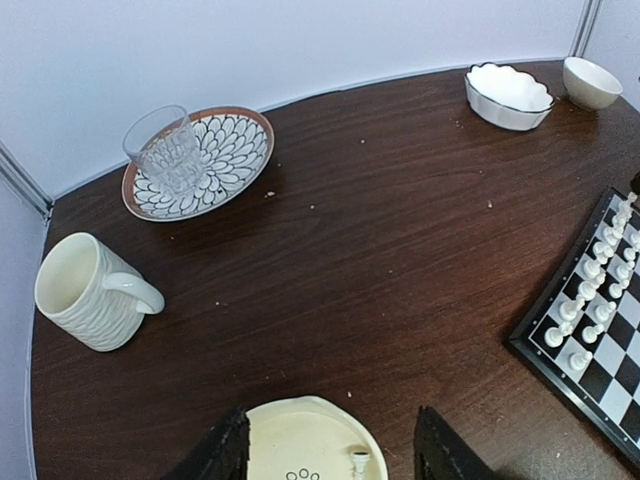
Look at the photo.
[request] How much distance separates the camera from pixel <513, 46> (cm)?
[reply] Its depth is about 53.1 cm.
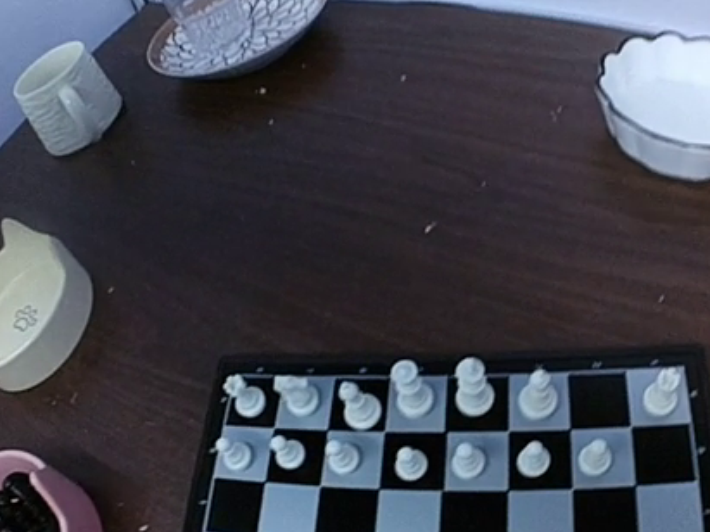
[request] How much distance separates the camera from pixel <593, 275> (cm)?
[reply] Its depth is about 33.9 cm.
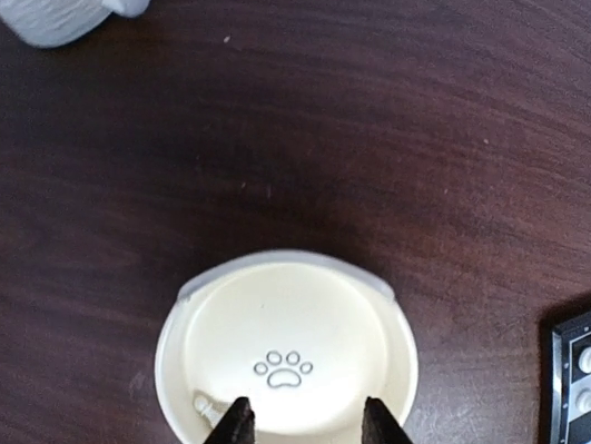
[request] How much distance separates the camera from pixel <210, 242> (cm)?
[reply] Its depth is about 20.2 cm.
